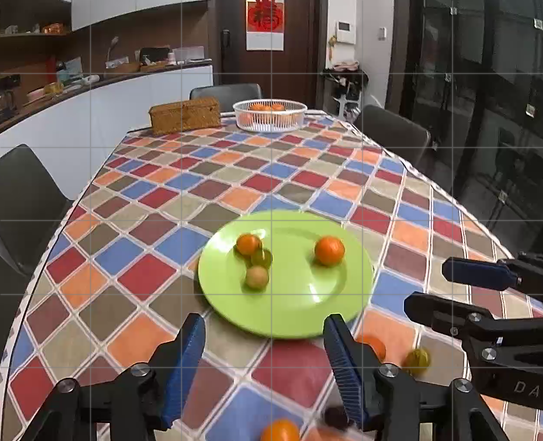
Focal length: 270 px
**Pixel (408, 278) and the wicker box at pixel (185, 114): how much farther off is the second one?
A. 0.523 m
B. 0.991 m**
A

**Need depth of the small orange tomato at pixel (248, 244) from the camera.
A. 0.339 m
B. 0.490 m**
A

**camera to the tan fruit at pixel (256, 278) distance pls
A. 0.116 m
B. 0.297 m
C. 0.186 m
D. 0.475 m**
B

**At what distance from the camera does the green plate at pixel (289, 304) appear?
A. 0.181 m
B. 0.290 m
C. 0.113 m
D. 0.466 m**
B

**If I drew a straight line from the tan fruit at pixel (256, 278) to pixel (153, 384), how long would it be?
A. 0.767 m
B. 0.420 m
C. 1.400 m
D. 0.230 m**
D

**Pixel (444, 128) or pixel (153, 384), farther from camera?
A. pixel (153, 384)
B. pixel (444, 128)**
B

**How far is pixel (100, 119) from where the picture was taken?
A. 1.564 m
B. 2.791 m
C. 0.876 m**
A

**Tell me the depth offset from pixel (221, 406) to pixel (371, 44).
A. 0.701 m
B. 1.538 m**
B

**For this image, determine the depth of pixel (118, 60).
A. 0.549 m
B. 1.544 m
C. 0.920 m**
B

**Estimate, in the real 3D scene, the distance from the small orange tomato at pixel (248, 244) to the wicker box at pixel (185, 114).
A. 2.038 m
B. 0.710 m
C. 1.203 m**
B

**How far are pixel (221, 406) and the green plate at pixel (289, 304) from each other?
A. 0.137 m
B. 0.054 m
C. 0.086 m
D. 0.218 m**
A

